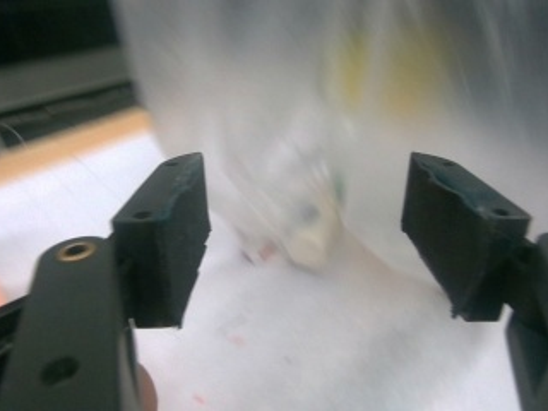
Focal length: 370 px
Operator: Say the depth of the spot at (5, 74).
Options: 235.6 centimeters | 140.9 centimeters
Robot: 140.9 centimeters
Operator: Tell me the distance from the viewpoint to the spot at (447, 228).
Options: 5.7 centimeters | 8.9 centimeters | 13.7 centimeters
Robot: 8.9 centimeters
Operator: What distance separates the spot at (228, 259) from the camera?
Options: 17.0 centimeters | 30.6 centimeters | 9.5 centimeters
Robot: 30.6 centimeters
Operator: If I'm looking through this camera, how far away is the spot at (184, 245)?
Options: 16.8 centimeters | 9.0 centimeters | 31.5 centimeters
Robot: 9.0 centimeters
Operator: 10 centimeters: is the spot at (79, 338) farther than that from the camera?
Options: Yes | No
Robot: No
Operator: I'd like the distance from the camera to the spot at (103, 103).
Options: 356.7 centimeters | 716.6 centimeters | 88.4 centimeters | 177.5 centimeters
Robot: 177.5 centimeters
